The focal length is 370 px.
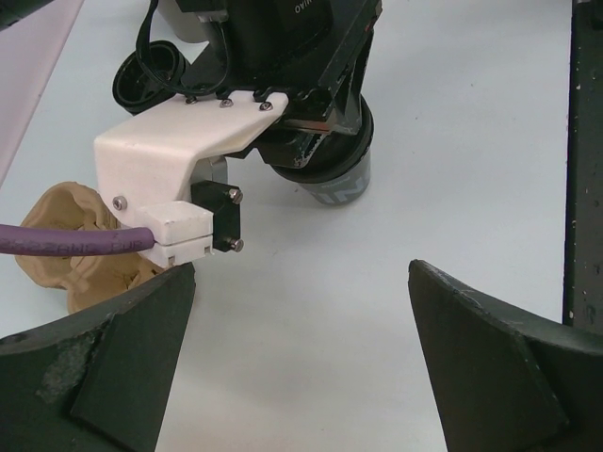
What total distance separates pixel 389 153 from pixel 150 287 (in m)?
0.308

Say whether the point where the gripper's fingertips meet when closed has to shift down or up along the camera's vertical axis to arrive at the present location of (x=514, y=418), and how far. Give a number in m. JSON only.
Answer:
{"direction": "down", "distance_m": 0.022}

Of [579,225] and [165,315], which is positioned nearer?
[165,315]

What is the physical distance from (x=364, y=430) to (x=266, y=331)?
121mm

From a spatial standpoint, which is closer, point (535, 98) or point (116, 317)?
point (116, 317)

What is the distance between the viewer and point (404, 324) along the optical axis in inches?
12.65

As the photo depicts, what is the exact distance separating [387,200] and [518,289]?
5.40 inches

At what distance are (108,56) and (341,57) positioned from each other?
1.743ft

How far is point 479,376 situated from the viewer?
9.2 centimetres

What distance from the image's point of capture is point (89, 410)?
78 mm

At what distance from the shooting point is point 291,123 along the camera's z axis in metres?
0.157

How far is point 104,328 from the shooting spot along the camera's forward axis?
84 mm

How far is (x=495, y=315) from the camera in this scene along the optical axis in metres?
0.090

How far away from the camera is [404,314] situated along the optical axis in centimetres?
32.4

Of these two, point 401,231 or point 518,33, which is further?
point 518,33

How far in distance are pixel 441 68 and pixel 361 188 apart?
166 mm

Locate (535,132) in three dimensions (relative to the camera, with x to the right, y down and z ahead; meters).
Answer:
(0.216, -0.090, 0.341)

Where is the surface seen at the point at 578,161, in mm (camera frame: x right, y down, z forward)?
(242, -59, 322)

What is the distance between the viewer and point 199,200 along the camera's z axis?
0.133 metres

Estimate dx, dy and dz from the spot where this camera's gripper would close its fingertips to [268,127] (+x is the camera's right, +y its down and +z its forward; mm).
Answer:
(-14, -63, 14)

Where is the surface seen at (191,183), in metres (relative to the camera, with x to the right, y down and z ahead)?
(-0.041, -0.017, 0.133)

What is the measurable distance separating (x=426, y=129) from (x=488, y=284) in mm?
164

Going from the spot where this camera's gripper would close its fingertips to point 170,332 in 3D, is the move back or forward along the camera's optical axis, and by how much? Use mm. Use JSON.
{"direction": "back", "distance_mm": 26}

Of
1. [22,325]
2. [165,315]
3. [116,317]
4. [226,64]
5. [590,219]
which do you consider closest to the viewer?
[116,317]

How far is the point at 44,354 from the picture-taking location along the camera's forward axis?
0.065m

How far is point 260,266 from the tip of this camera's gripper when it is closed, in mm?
232

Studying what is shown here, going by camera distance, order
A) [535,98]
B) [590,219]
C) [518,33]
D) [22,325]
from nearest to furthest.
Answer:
[590,219]
[535,98]
[518,33]
[22,325]
